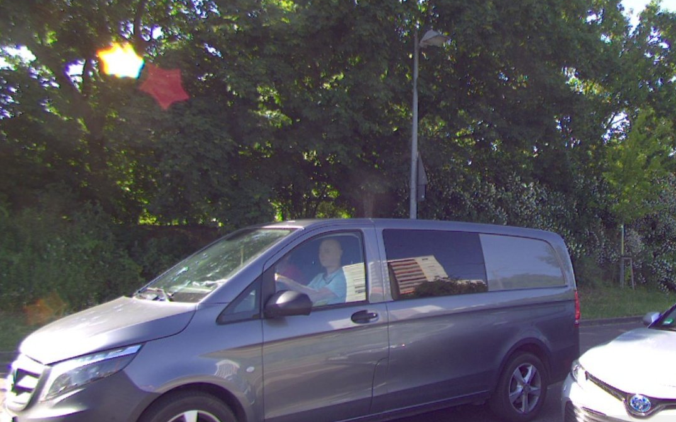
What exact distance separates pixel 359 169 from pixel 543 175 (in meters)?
12.7

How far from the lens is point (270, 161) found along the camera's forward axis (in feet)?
49.1

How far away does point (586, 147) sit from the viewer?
24638 mm

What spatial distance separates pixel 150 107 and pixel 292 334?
8.89 metres

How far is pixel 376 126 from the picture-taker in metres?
13.8

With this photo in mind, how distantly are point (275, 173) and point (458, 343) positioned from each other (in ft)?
33.0

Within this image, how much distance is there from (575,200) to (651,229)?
12.8ft

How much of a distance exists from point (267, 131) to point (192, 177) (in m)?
1.77

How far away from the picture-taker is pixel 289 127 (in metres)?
14.3

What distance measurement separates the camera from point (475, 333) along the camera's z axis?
17.5ft

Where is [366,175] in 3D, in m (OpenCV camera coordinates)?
(0.75, -0.84, 15.54)

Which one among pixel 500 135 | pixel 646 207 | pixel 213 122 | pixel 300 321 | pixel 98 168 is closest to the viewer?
pixel 300 321

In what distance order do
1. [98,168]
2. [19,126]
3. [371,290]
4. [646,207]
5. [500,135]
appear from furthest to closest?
[646,207]
[98,168]
[19,126]
[500,135]
[371,290]

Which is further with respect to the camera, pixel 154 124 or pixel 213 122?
pixel 213 122

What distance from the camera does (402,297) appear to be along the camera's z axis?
16.7ft

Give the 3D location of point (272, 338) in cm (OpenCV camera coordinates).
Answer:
(-44, 84, 432)

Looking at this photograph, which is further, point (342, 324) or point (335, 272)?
point (335, 272)

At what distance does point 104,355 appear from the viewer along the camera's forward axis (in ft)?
13.0

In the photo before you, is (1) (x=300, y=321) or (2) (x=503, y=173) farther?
(2) (x=503, y=173)

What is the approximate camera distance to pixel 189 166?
1261 centimetres

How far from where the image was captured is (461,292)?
534 centimetres

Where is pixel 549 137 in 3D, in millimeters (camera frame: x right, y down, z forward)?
(5650, -1909, 16269)

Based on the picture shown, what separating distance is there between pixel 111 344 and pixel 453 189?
1722 cm
